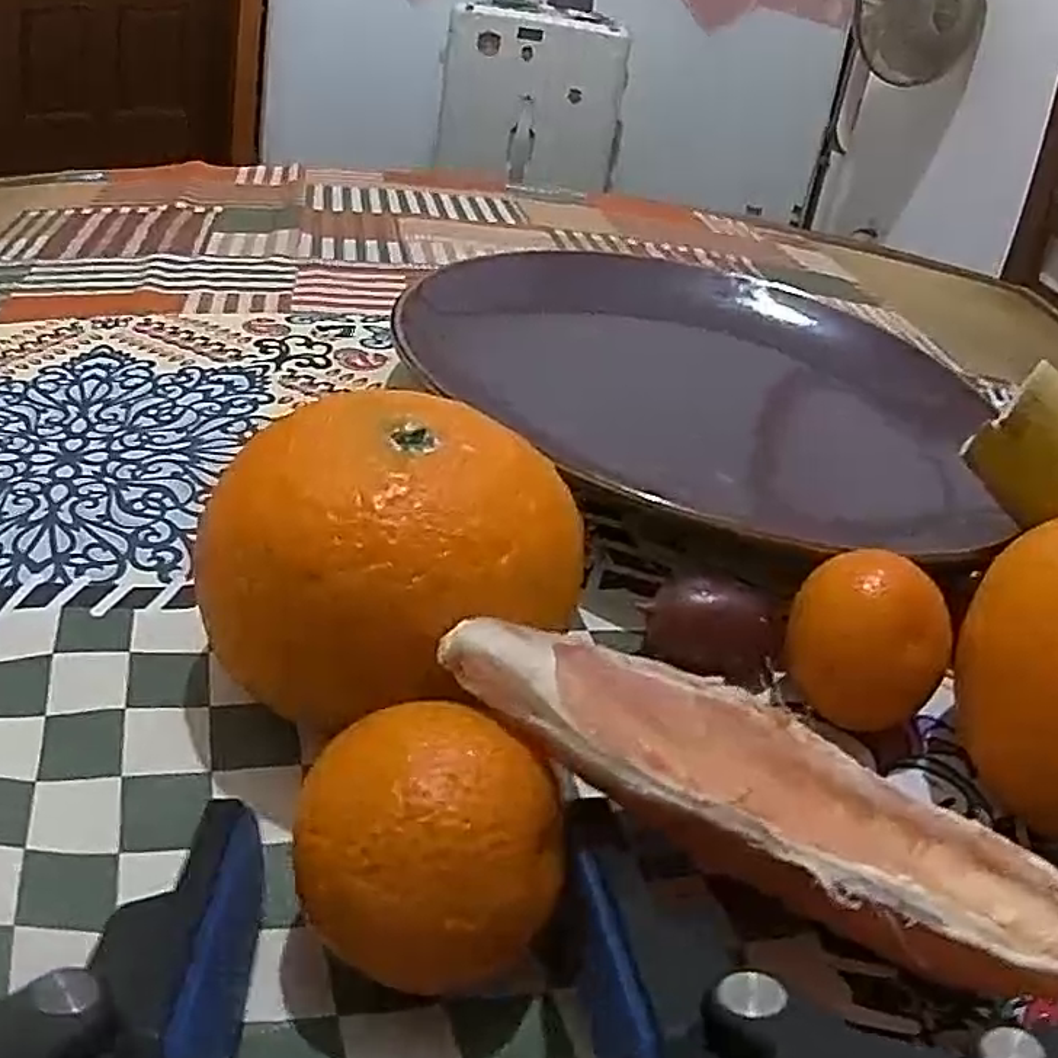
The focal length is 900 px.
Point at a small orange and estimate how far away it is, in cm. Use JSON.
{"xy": [430, 847], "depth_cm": 9.8}
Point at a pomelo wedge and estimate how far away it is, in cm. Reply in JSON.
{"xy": [791, 811], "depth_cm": 10.3}
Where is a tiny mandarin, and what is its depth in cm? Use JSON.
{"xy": [866, 640], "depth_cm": 14.5}
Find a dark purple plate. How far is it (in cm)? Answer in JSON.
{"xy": [704, 390], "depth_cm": 26.0}
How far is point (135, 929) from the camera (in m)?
0.09
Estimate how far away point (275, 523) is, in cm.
12.5
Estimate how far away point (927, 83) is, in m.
1.47
